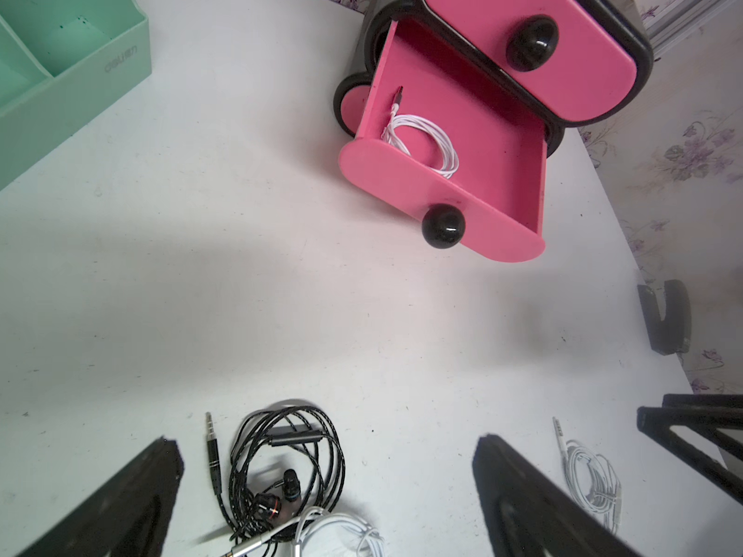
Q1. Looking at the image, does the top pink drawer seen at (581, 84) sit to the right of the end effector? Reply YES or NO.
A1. YES

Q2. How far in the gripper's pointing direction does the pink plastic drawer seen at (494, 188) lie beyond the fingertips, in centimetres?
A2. 22.5 centimetres

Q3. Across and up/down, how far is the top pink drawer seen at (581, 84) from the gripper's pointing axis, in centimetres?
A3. Right: 18.4 centimetres / up: 10.2 centimetres

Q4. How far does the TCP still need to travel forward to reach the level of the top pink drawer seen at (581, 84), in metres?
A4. 0.200 metres

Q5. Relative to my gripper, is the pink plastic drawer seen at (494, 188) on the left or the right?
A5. Right

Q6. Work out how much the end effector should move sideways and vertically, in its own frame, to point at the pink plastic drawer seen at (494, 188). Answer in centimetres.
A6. Right: 15.0 centimetres / up: 2.6 centimetres

